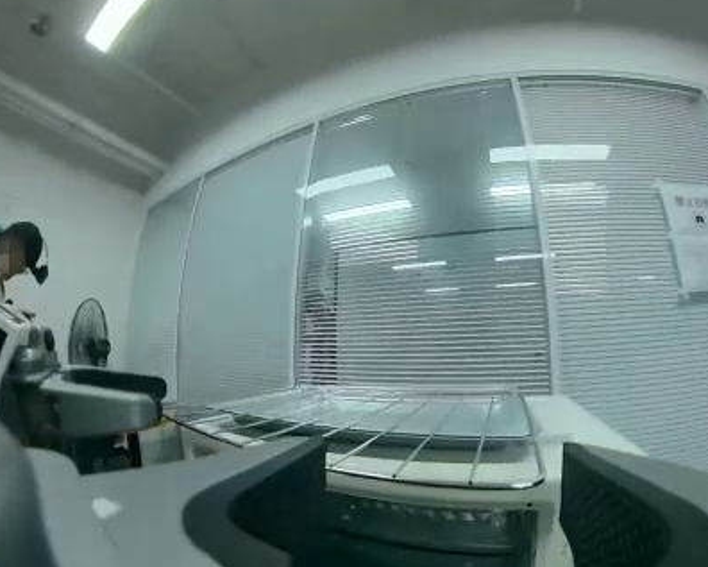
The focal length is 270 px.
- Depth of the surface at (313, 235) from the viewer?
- About 1.354 m.
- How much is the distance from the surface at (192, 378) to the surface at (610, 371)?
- Roughly 2.161 m in a straight line.
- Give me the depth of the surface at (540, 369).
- Around 0.719 m.
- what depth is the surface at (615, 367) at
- 0.577 m from the camera.
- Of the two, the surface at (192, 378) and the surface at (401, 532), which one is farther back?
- Probably the surface at (192, 378).
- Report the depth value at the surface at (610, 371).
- The depth is 0.584 m.
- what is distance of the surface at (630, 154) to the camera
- About 0.675 m.
